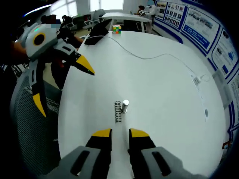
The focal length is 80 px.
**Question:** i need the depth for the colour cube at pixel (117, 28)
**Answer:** Approximately 41.2 centimeters

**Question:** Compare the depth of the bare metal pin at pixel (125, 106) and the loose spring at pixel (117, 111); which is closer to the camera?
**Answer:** The bare metal pin

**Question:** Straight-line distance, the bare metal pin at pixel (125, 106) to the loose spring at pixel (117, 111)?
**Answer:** Approximately 5.1 centimeters

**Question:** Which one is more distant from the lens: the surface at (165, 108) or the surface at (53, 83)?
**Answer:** The surface at (53, 83)

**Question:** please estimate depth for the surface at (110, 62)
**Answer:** Approximately 28.2 centimeters

